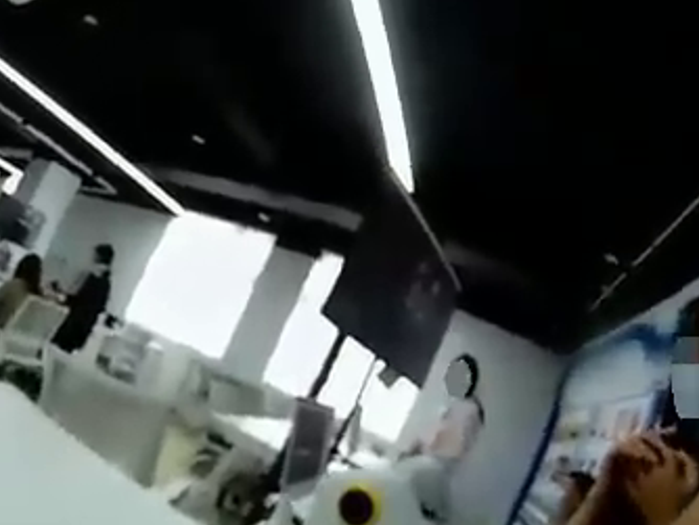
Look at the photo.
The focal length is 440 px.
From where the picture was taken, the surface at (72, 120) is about 3578 millimeters away.
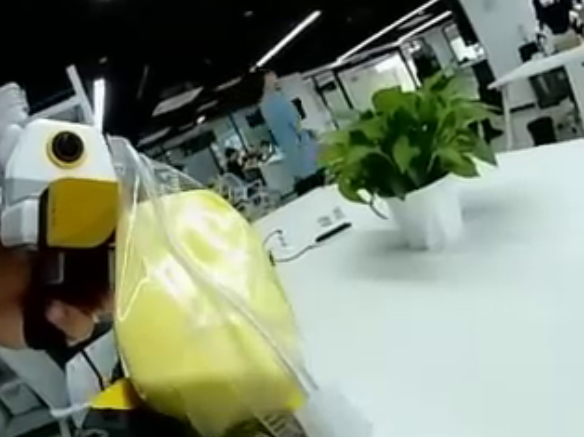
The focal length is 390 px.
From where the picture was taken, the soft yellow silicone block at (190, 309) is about 76 millimeters away.
